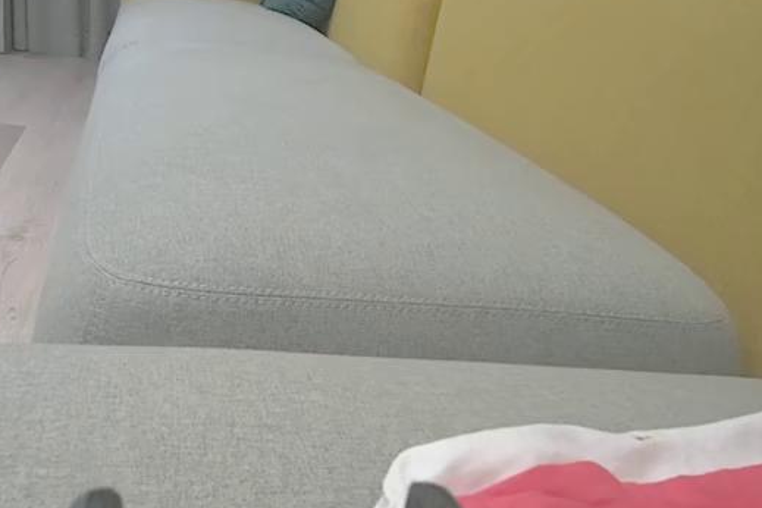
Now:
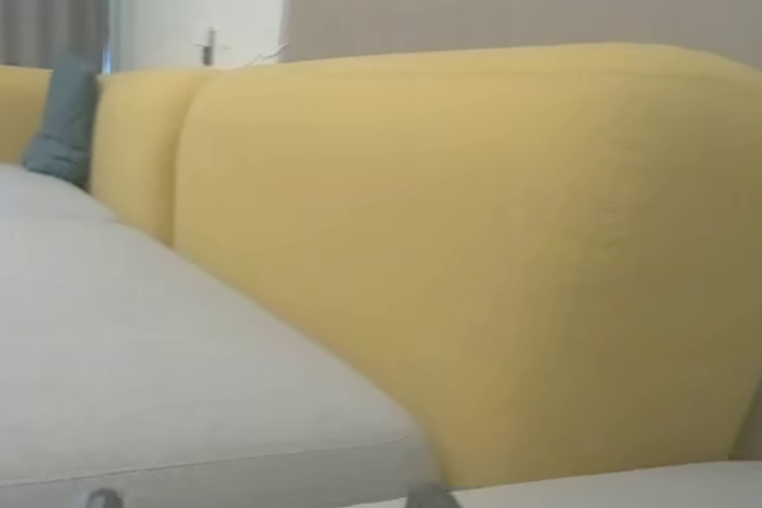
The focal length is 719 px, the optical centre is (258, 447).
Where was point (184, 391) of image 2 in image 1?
[477, 230]
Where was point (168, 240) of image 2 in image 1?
[417, 87]
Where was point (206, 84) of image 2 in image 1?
out of view
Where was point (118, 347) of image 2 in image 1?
[403, 177]
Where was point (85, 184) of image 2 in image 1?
[325, 26]
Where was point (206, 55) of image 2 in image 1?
out of view
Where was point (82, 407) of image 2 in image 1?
[373, 230]
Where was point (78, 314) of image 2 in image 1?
[354, 142]
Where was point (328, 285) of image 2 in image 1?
[625, 146]
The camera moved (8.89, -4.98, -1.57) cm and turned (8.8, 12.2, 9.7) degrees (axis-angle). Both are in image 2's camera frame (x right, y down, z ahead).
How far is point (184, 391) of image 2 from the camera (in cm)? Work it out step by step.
In image 1: (477, 230)
Lens distortion: small
Without the rotation = (477, 230) rotated by (-8.8, -12.2, -9.7) degrees = (286, 333)
Disparity in x = 286 - 184 = 102 px
Pixels from centre = 286 - 258 = 28 px
Depth = (focal length · move right - pixels from centre · move ahead) / disparity = (719 · 8.89 - 28 · (-1.57)) / 102 = (6391.91 - (-43.96)) / 102 = 6435.87 / 102 = 63.1 cm
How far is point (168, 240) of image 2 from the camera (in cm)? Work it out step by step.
In image 1: (417, 87)
Lens distortion: small
Without the rotation = (417, 87) rotated by (-8.8, -12.2, -9.7) degrees = (208, 213)
Disparity in x = 208 - 168 = 40 px
Pixels from centre = 208 - 258 = -50 px
Depth = (focal length · move right - pixels from centre · move ahead) / disparity = (719 · 8.89 - (-50) · (-1.57)) / 40 = (6391.91 - 78.5) / 40 = 6313.41 / 40 = 157.8 cm
